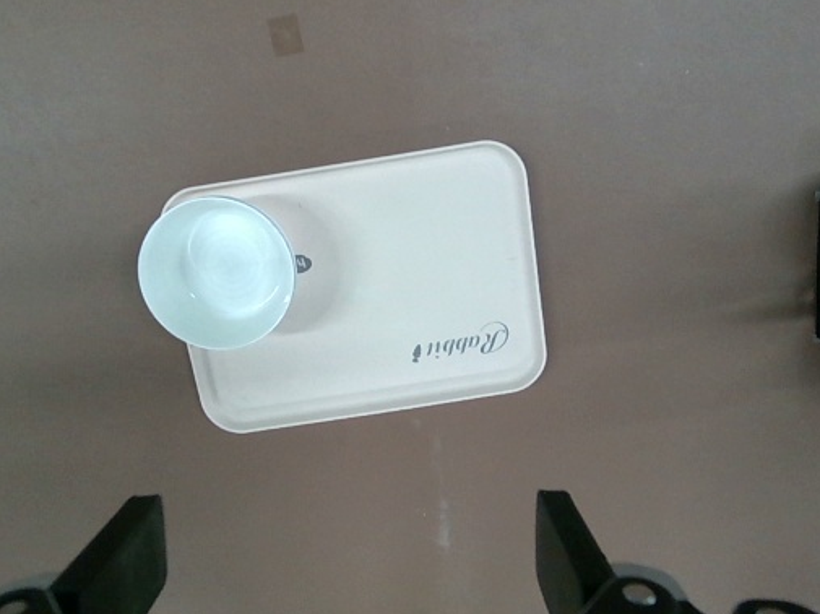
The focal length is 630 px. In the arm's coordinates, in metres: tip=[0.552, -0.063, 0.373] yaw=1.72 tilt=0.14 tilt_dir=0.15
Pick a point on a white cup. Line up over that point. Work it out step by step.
White cup: pixel (216, 260)
Where the gripper would land: (380, 240)
Gap right in the picture ≈ -0.135 m
Gap up in the picture ≈ -0.011 m
Picture right, in the arm's axes = (cos(yaw), sin(yaw)) = (cos(1.72), sin(1.72)) = (-0.149, 0.989)
Picture up, in the arm's axes = (-sin(yaw), cos(yaw)) = (-0.989, -0.149)
Move = gap right × picture right + gap up × picture up = -0.135 × (-0.149, 0.989) + (-0.011) × (-0.989, -0.149) = (0.031, -0.132) m
Target = tip + move = (0.552, -0.063) + (0.031, -0.132) = (0.583, -0.195) m
Distance to move = √(0.031² + (-0.132)²) = 0.136 m
Already lined up (within 0.02 m)? 0.136 ≥ 0.02, so no
